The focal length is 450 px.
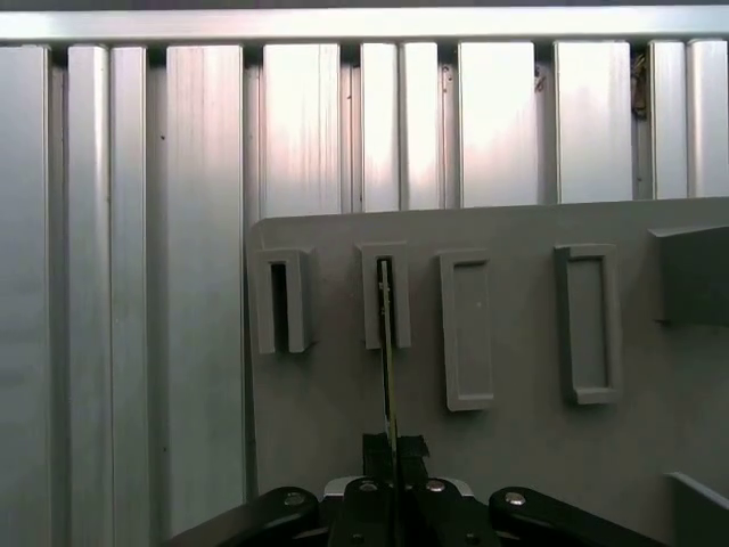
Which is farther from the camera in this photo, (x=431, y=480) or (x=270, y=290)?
(x=270, y=290)

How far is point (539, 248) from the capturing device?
0.572 feet

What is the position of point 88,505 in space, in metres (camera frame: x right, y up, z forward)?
(-0.111, -0.091, 0.181)

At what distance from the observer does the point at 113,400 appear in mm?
181

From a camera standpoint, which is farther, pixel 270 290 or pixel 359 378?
pixel 359 378

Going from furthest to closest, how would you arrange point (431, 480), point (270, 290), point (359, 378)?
point (359, 378) → point (270, 290) → point (431, 480)

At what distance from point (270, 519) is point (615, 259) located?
144 mm

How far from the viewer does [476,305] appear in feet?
0.544

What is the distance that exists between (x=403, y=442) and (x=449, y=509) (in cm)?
4.8

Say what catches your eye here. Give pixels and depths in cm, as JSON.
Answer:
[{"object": "ram", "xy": [386, 343], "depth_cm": 15.6}, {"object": "grey plastic fixture", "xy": [535, 457], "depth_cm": 17.4}]

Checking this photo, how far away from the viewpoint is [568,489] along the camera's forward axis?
17.4 centimetres

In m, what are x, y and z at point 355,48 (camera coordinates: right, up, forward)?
(-0.003, 0.097, 0.187)

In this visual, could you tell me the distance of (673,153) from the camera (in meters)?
0.183

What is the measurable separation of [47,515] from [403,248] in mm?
178

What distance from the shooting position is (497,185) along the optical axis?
0.182 metres

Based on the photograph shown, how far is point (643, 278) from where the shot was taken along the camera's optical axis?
0.573 feet

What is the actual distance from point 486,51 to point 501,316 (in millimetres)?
108

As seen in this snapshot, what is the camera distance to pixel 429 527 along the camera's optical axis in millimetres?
95
